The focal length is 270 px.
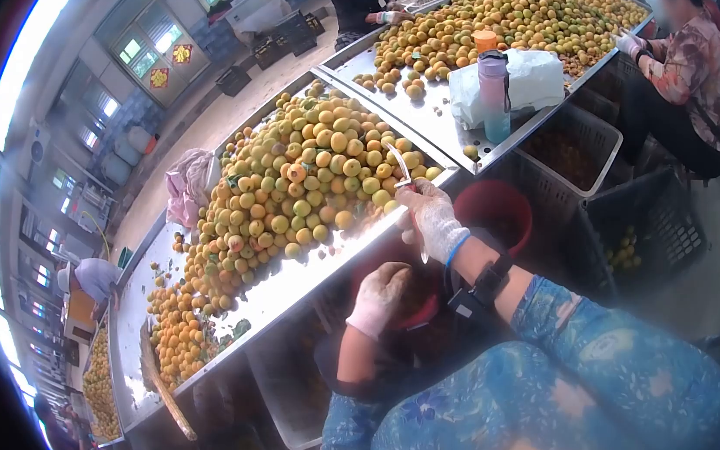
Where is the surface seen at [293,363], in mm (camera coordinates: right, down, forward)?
(-246, 486, 845)

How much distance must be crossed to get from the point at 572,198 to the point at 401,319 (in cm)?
66.0

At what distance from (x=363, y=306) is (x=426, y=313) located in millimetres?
534

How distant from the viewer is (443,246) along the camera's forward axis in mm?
349

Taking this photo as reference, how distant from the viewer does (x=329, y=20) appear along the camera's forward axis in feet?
9.11

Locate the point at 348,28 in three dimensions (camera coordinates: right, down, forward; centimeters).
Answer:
(-11.0, -123.6, 137.1)

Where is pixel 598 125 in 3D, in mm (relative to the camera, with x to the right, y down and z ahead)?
(861, -364, 640)

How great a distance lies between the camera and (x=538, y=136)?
36.22 inches

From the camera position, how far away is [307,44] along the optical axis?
2.54 m

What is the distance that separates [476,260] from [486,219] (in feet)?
1.89

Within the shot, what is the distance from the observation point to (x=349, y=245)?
2.190 feet

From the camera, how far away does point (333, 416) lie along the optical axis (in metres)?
0.30

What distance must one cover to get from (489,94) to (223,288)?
909 millimetres

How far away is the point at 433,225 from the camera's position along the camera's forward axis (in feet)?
1.15

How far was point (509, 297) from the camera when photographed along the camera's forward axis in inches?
11.55

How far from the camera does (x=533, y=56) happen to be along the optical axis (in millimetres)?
474

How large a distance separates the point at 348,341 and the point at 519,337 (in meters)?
0.23
